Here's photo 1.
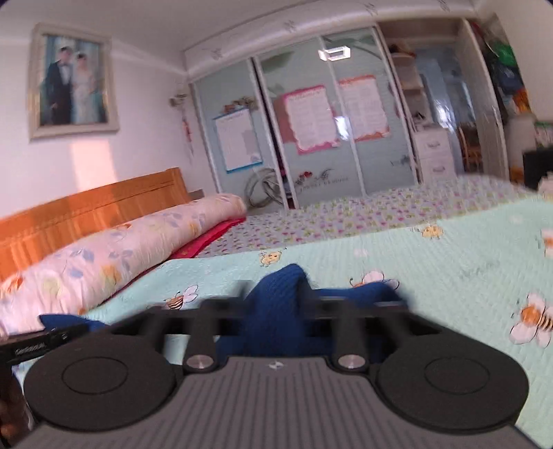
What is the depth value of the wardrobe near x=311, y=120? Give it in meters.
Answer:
2.31
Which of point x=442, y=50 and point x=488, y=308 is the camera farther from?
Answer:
point x=442, y=50
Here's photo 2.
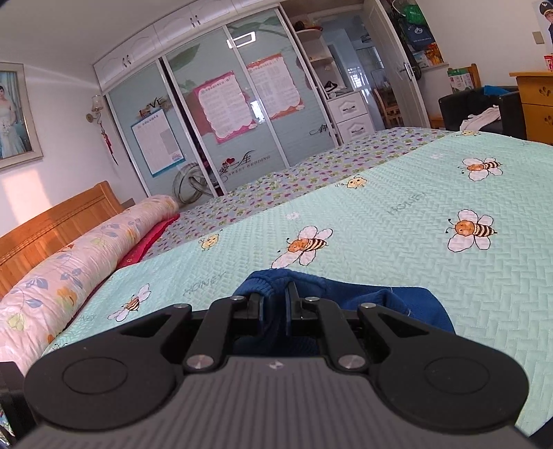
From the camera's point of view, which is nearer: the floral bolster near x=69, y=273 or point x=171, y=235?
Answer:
floral bolster near x=69, y=273
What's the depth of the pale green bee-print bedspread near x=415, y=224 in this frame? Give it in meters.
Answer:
0.50
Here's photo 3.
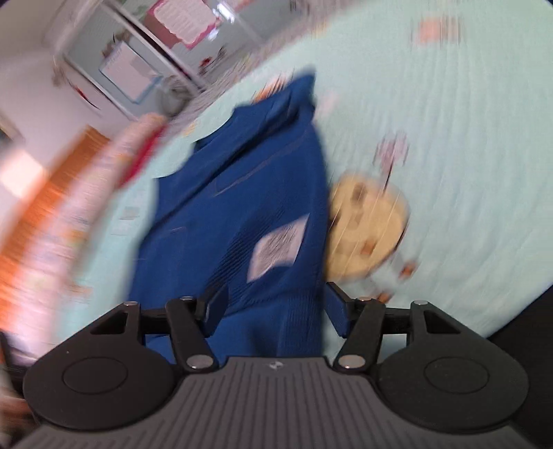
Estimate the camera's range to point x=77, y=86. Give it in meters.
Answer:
1.67
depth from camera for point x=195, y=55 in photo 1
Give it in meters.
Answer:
2.36
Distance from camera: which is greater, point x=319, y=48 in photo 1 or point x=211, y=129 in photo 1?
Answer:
point x=211, y=129 in photo 1
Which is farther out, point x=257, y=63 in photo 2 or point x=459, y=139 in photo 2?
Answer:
point x=257, y=63 in photo 2
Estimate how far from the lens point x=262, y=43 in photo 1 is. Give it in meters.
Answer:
2.15
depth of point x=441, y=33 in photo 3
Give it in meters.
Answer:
0.25
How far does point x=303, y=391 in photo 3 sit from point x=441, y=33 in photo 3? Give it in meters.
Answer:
0.46
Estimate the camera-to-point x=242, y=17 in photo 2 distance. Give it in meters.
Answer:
1.94
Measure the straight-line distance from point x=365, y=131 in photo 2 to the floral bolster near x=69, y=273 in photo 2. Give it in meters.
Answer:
2.63
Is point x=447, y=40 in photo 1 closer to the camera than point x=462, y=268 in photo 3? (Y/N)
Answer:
N
